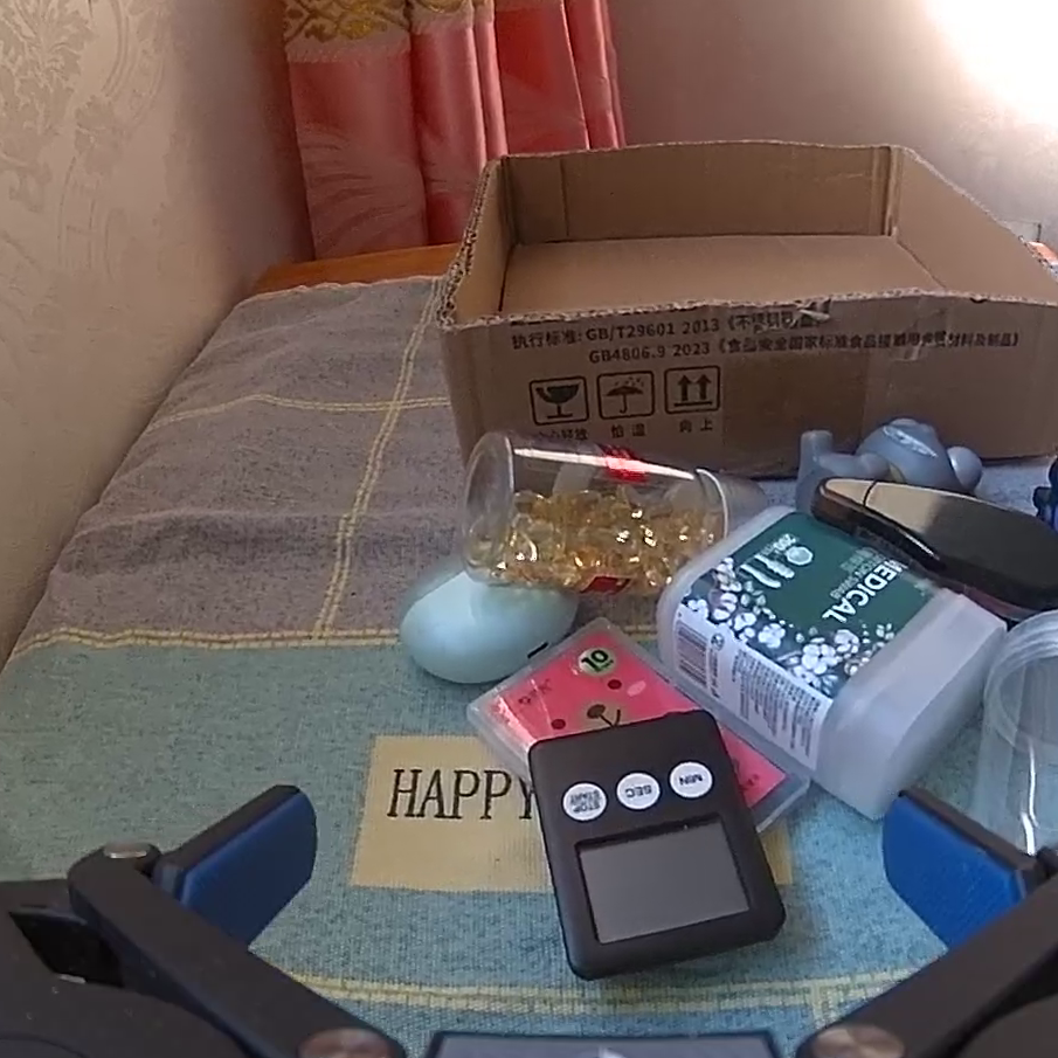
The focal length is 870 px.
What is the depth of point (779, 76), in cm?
101.4
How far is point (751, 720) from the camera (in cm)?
23.8
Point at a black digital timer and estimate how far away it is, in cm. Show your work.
Position in the image: (647, 829)
Edges: (549, 863), (751, 821)
Span in pixels = sqrt((751 - 549)**2 + (863 - 821)**2) = 206 px
Physical span ~ 5.1 cm
Depth = focal length * physical span / span in pixels = 870 * 5.1 / 206 = 21.5 cm
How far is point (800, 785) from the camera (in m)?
0.230
